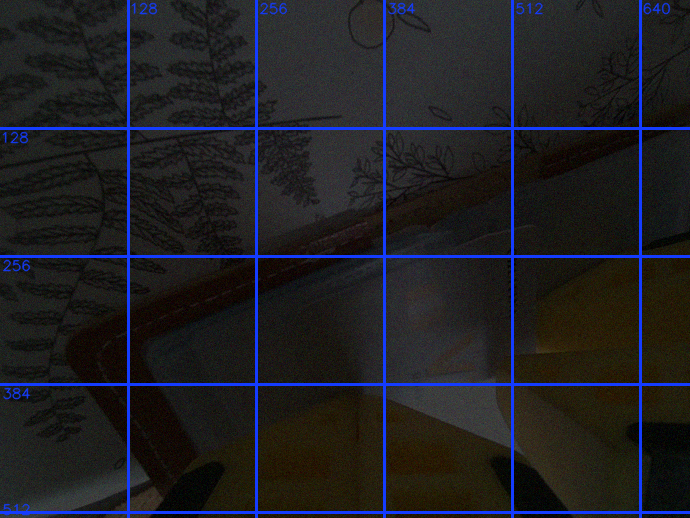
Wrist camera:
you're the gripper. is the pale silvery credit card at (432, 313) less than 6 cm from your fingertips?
yep
